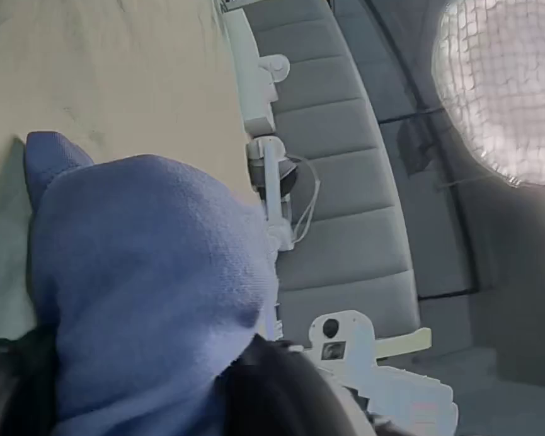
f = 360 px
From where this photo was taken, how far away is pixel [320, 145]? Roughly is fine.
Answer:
96 cm
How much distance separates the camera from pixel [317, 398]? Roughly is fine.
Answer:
7 cm
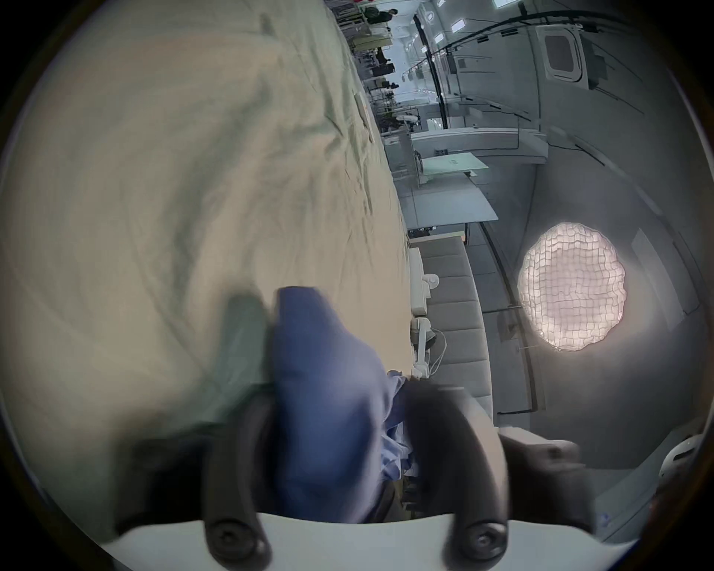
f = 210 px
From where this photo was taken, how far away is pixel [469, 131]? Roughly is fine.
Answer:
429 cm
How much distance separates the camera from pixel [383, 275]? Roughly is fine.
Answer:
38 cm
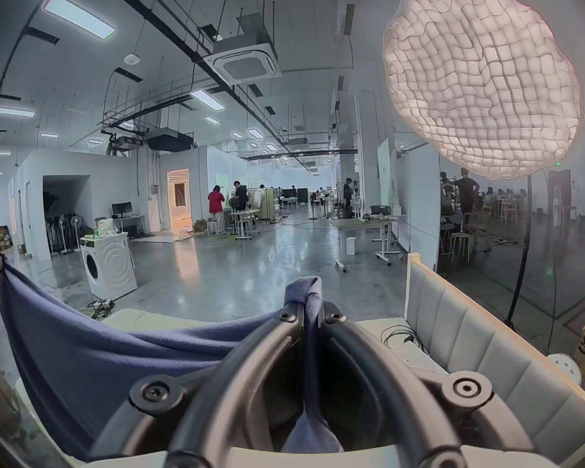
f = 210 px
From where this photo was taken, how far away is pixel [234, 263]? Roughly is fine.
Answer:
389 cm
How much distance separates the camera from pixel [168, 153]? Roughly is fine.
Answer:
699 cm
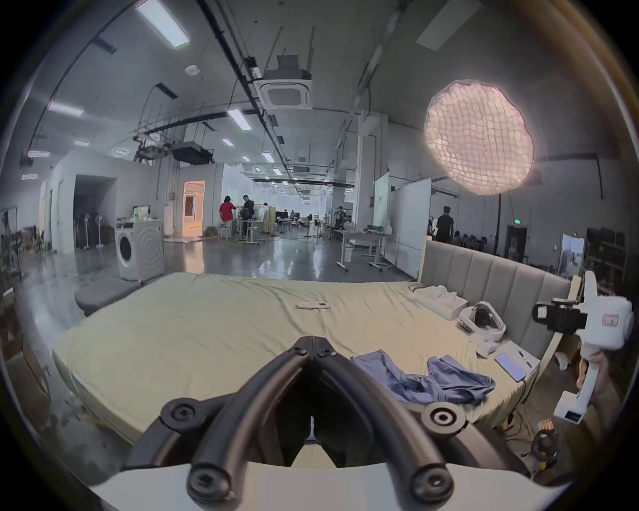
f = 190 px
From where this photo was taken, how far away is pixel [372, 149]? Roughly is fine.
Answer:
587 cm
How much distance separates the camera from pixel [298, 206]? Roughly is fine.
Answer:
750 cm
